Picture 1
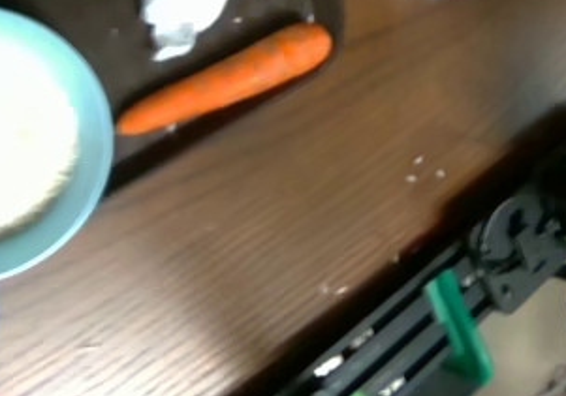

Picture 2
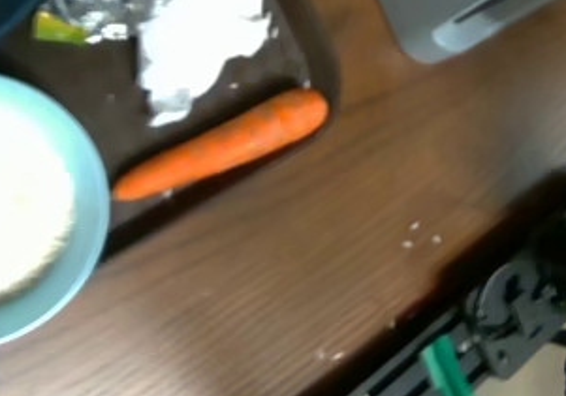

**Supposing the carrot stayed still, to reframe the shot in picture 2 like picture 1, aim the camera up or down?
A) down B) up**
A

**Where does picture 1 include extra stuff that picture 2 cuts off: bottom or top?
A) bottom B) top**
A

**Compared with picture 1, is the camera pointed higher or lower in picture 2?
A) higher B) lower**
A

